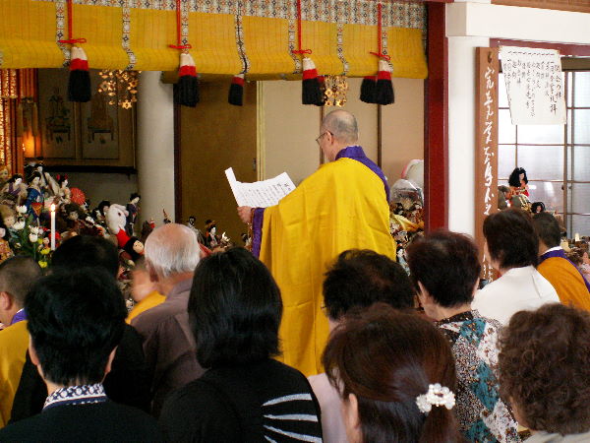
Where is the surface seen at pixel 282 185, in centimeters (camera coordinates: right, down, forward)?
(-6, -19, 439)

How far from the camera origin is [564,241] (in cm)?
546

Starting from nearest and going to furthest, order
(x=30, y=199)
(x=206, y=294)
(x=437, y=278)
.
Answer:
(x=206, y=294), (x=437, y=278), (x=30, y=199)

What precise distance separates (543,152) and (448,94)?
433 centimetres

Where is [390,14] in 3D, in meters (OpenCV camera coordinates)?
(0.58, -1.26, 5.16)

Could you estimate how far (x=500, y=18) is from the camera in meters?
5.31

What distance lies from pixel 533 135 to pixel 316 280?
581 centimetres

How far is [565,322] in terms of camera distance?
1.51 metres

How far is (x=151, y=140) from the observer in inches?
351

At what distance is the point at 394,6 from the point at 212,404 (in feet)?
13.2

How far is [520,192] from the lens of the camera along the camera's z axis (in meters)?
7.92

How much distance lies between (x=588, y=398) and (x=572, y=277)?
2137 mm

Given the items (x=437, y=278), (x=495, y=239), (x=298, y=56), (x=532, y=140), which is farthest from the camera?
(x=532, y=140)

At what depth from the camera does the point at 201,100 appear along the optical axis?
29.5 ft

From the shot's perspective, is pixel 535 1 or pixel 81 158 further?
pixel 81 158

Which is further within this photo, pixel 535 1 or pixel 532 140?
pixel 532 140

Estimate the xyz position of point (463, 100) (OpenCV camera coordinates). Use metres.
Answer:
(1.07, -0.76, 5.35)

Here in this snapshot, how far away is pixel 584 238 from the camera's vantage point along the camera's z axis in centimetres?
699

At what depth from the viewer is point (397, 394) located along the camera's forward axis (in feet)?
4.08

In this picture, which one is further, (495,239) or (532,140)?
(532,140)

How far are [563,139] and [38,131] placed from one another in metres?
6.38

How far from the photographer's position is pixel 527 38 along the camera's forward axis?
17.8 ft

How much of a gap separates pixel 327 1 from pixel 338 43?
0.25 metres
